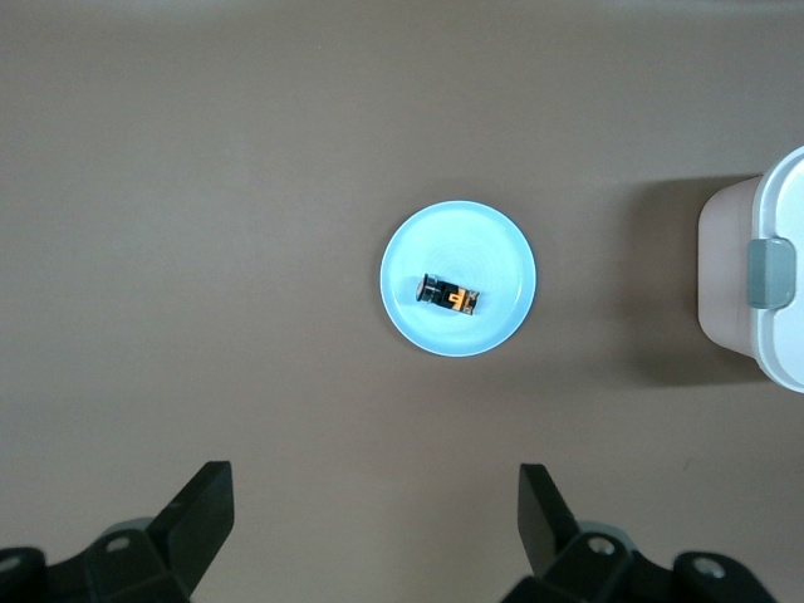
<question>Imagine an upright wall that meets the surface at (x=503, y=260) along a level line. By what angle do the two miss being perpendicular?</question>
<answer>around 11°</answer>
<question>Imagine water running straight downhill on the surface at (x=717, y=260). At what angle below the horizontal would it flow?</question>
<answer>around 82°</answer>
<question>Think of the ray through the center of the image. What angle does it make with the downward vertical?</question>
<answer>around 5°</answer>
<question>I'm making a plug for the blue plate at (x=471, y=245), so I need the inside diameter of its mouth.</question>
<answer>around 0.17 m</answer>
